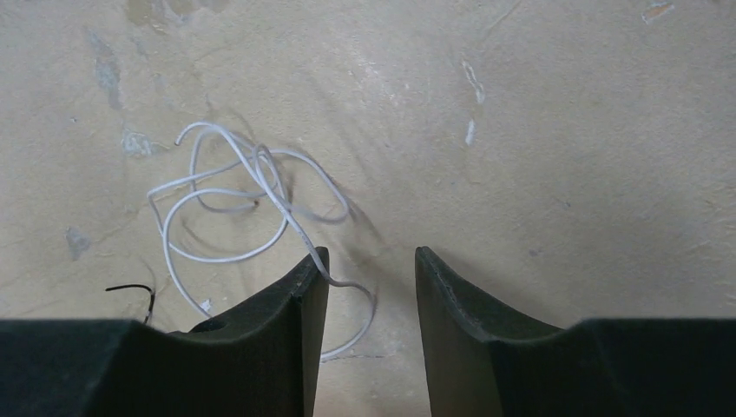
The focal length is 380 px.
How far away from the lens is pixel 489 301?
0.294ft

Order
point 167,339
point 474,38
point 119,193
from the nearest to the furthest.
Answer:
point 167,339 → point 474,38 → point 119,193

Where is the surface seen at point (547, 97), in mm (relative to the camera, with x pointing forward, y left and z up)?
(140, -64, 44)

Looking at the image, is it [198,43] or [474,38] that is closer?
[474,38]

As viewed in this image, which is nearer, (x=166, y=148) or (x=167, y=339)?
(x=167, y=339)

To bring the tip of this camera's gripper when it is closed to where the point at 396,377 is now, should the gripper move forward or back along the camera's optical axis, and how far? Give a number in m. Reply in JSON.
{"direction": "forward", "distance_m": 0.020}

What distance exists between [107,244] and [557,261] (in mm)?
222

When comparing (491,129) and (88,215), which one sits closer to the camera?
(491,129)

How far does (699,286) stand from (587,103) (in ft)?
0.26

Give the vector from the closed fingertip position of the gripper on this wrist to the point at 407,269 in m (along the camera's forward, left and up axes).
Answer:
(0.012, -0.016, -0.008)

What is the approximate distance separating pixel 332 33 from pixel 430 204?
82 mm

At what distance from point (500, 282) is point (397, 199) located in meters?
0.05

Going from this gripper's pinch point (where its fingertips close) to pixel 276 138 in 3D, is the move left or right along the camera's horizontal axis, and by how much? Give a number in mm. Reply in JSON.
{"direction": "left", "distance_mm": 42}

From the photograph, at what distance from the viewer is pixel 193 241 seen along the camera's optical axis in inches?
7.34

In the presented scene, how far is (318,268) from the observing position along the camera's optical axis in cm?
11.9

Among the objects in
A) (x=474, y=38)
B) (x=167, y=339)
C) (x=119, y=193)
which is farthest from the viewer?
(x=119, y=193)

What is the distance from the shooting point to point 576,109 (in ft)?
0.45

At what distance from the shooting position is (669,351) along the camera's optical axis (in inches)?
1.27

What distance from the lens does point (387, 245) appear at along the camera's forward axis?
0.16 m

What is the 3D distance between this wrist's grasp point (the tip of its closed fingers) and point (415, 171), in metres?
0.04

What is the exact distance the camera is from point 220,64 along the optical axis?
0.17m

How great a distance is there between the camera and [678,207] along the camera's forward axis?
13.4 cm

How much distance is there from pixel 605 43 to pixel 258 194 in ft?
0.50

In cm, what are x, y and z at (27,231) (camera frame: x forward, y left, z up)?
(21.3, 19.9, -1.0)

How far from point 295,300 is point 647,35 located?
0.15 metres

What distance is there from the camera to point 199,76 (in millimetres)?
174

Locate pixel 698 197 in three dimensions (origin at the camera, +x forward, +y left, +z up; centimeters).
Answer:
(13.2, -11.5, 0.6)
